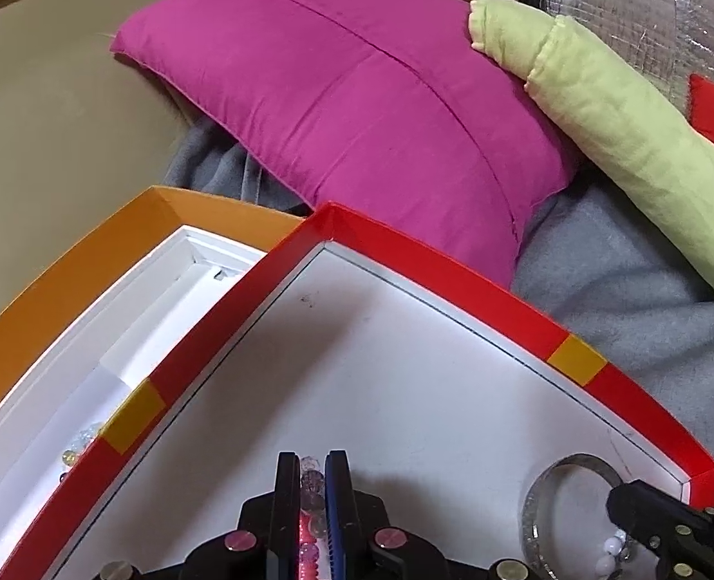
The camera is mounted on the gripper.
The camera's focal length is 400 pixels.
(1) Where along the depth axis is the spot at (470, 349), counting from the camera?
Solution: Looks like 17.9 centimetres.
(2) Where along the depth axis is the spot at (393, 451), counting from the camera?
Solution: Looks like 14.1 centimetres.
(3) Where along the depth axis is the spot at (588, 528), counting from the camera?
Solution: Looks like 13.0 centimetres.
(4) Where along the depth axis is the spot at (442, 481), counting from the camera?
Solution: Looks like 13.6 centimetres.
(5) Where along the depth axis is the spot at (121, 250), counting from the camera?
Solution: Looks like 26.0 centimetres.
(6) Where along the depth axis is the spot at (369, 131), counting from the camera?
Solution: Looks like 23.5 centimetres.
